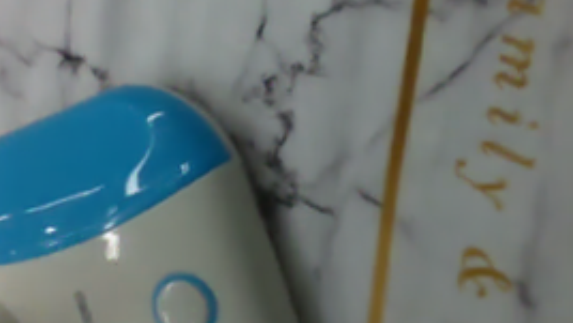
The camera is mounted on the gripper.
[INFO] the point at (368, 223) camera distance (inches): 13.6
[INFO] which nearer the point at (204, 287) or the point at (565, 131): point at (565, 131)
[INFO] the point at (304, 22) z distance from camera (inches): 13.3
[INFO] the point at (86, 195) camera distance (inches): 14.5
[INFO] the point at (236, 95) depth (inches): 14.2
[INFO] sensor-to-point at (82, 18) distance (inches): 15.4
